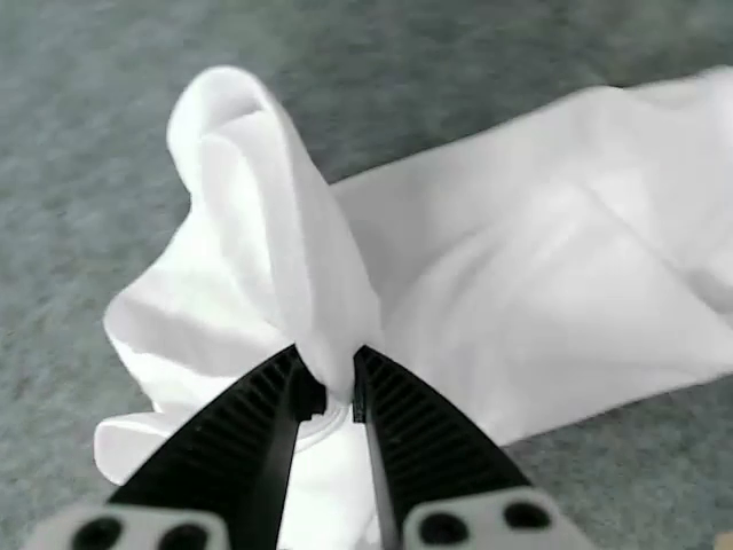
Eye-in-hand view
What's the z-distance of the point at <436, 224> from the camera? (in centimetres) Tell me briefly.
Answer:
The camera sees the point at <436, 224> at a depth of 18.2 centimetres.
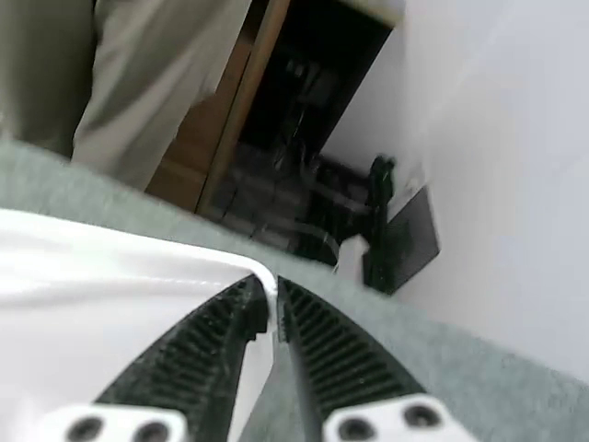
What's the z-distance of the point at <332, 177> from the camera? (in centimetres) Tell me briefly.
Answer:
The camera sees the point at <332, 177> at a depth of 142.7 centimetres.
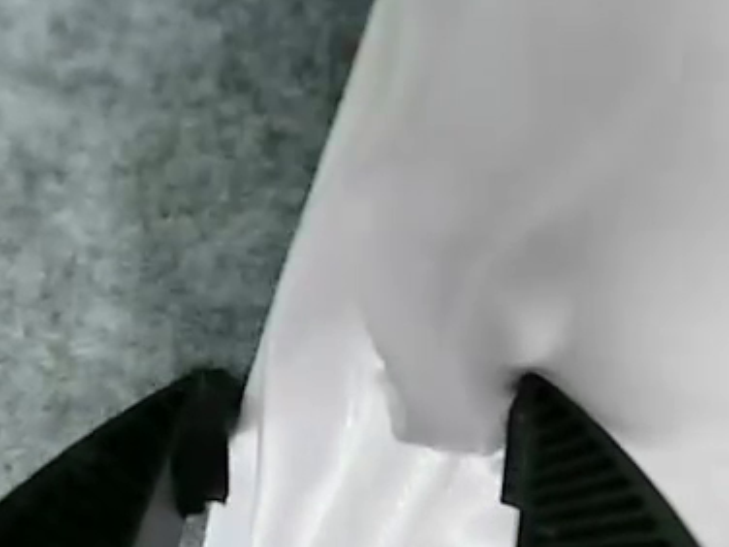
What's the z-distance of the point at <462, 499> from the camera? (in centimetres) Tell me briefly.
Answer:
The camera sees the point at <462, 499> at a depth of 12.8 centimetres.
